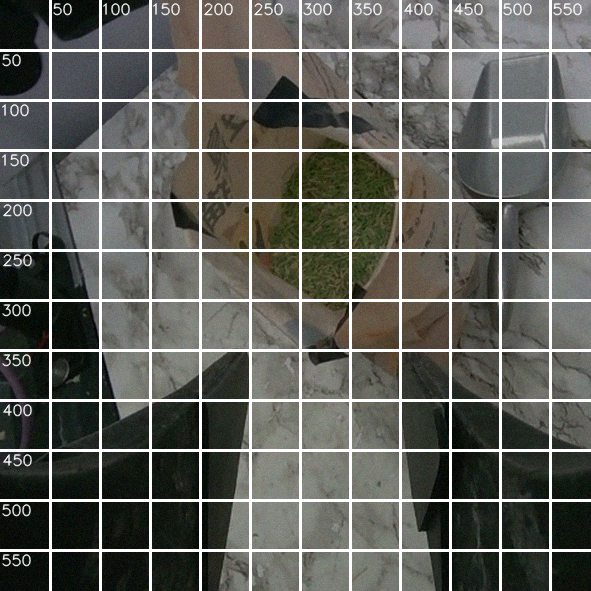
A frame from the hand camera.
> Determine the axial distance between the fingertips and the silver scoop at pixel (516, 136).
269 millimetres
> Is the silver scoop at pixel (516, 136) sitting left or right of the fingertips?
right
